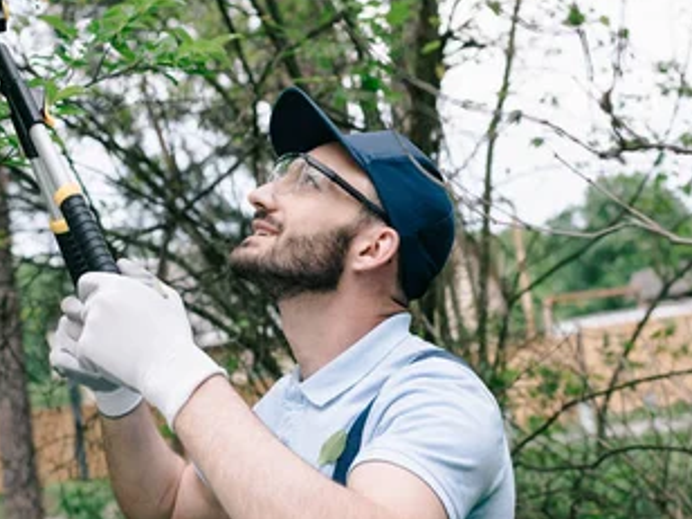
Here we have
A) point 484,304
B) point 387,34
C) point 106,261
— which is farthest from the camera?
point 484,304

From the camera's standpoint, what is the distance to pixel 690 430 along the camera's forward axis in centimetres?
491

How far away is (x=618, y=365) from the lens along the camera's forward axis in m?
4.93

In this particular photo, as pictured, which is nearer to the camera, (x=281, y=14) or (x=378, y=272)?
(x=378, y=272)

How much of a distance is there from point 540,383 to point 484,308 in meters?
0.53

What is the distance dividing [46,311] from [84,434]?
102 centimetres

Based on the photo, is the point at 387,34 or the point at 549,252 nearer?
the point at 387,34

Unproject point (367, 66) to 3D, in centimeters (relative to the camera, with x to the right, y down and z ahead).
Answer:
(8, -75, 453)

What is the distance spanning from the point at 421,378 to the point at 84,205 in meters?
0.72

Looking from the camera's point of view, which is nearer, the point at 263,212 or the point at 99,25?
the point at 263,212

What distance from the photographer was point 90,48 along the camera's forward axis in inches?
126

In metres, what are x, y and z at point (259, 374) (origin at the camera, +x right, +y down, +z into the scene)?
(-0.40, 0.53, 5.35)

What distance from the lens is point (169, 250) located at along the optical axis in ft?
18.5

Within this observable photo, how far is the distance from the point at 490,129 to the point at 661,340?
2.12m

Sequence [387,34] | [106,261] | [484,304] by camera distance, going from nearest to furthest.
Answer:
[106,261], [387,34], [484,304]

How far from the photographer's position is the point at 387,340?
7.64 feet

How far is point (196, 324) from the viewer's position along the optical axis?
5712mm

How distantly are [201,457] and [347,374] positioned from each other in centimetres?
59

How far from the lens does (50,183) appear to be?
2208mm

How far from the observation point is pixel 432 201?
99.1 inches

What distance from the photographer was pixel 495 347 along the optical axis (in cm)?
562

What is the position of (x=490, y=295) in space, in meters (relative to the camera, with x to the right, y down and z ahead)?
(0.70, 0.17, 5.63)

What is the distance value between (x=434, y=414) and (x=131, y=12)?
1.69 m
